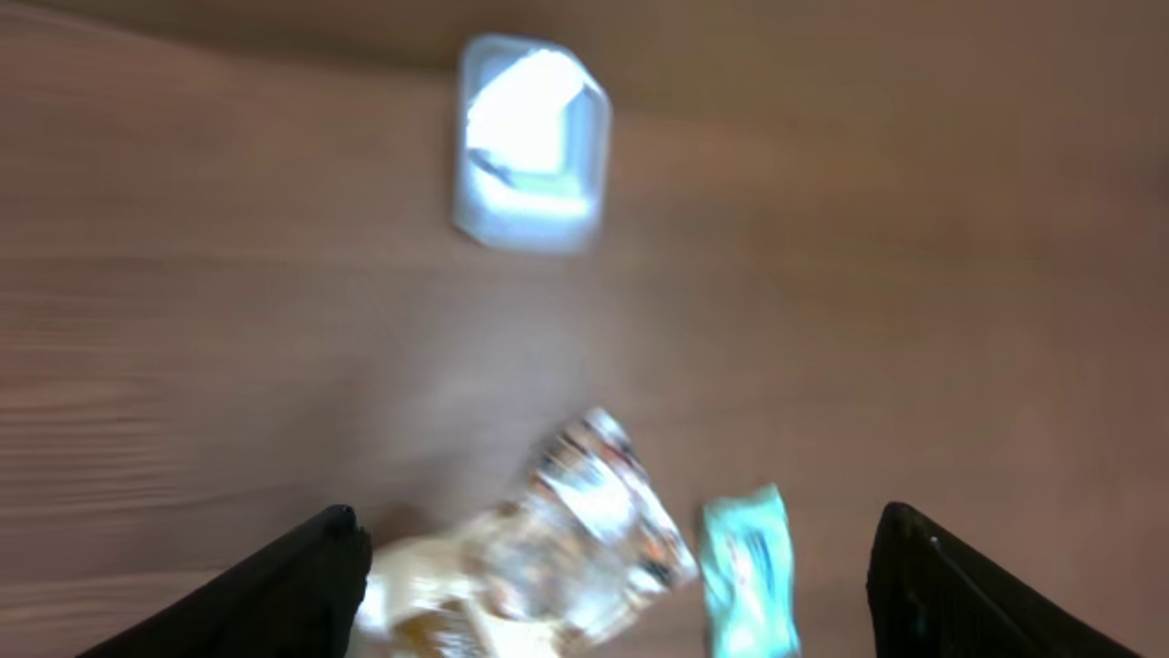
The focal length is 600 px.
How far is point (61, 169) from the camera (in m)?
0.405
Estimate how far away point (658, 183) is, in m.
0.537
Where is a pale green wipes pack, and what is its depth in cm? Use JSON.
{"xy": [749, 556], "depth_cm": 46.6}
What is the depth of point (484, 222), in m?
0.441
